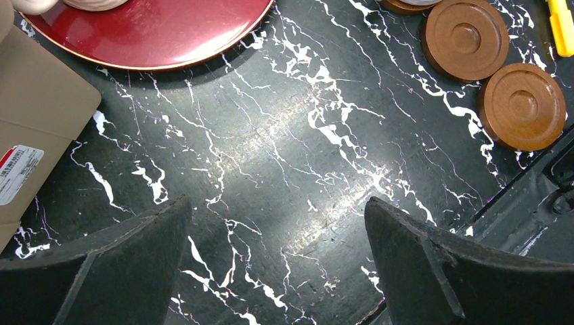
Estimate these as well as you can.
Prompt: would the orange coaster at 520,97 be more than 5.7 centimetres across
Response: yep

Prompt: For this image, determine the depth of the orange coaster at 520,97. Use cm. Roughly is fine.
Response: 36

